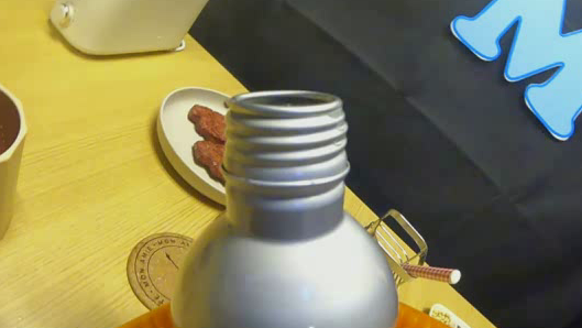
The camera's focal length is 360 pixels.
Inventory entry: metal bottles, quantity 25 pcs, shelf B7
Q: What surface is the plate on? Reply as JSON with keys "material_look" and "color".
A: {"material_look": "wood", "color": "light yellow-brown"}
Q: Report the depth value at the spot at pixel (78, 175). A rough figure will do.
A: Around 29 centimetres
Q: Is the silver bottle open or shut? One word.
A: Open
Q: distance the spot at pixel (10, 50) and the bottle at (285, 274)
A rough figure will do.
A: Around 48 centimetres
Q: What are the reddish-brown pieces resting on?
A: A white plate
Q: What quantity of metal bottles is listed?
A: 25 pcs
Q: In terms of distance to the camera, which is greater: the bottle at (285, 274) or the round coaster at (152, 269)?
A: The round coaster
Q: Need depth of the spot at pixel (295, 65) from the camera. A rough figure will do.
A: Around 67 centimetres
